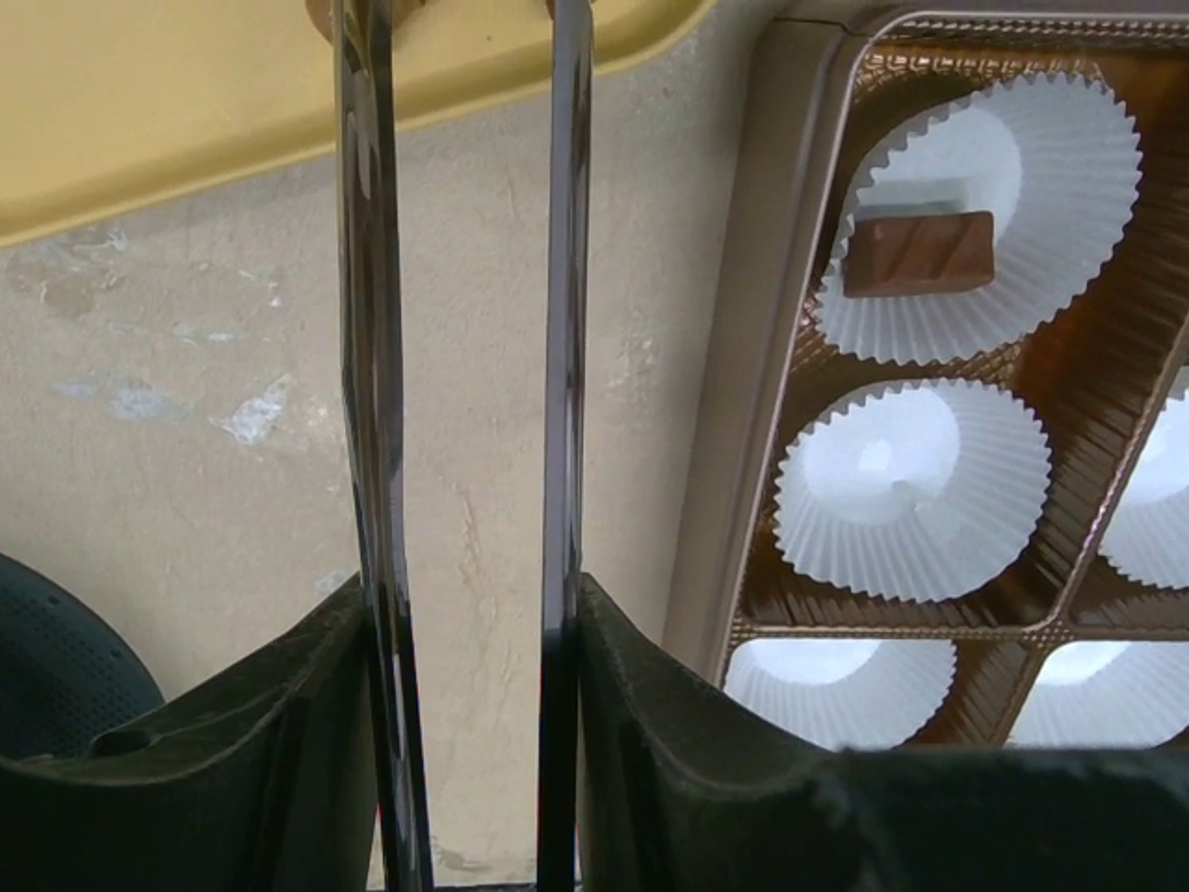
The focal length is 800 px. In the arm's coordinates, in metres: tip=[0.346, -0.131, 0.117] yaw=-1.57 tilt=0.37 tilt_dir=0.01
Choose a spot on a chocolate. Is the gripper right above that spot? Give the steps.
Chocolate: at (916, 255)
Going straight down, the gripper lands at: (494, 369)
Gap right in the picture ~ 0.109 m
Gap up in the picture ~ 0.043 m
Picture right, in the arm's axes = (cos(yaw), sin(yaw)) = (cos(-1.57), sin(-1.57)) = (0.001, -1.000)
Picture up, in the arm's axes = (-sin(yaw), cos(yaw)) = (1.000, 0.001)
Move = gap right * picture right + gap up * picture up = 0.109 * (0.001, -1.000) + 0.043 * (1.000, 0.001) = (0.043, -0.109) m
Goal = tip + move = (0.346, -0.131) + (0.043, -0.109) = (0.389, -0.240) m
Distance to move = sqrt(0.043**2 + (-0.109)**2) = 0.117 m
Lined up (within 0.02 m)? 0.117 >= 0.02, so no
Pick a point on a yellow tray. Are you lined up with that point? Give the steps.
Yellow tray: at (8, 119)
Going straight down, the gripper lands at: (494, 369)
Gap right in the picture ~ -0.119 m
Gap up in the picture ~ 0.072 m
Picture right, in the arm's axes = (cos(yaw), sin(yaw)) = (cos(-1.57), sin(-1.57)) = (0.001, -1.000)
Picture up, in the arm's axes = (-sin(yaw), cos(yaw)) = (1.000, 0.001)
Move = gap right * picture right + gap up * picture up = -0.119 * (0.001, -1.000) + 0.072 * (1.000, 0.001) = (0.072, 0.119) m
Goal = tip + move = (0.346, -0.131) + (0.072, 0.119) = (0.418, -0.012) m
Distance to move = sqrt(0.072**2 + 0.119**2) = 0.139 m
Lined up (within 0.02 m)? 0.139 >= 0.02, so no
